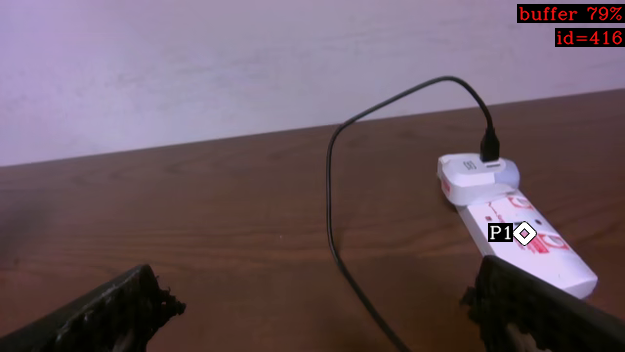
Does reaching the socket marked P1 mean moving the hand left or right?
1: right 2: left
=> 1: right
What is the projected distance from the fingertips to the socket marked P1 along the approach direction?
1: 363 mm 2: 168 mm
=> 2: 168 mm
